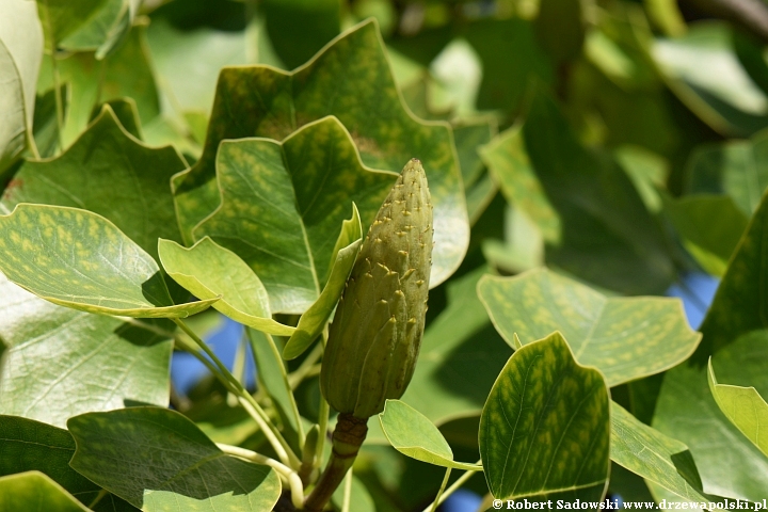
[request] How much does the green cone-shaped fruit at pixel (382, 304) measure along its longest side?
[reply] It's 6.0 centimetres long.
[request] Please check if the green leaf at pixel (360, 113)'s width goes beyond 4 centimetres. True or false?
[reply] True
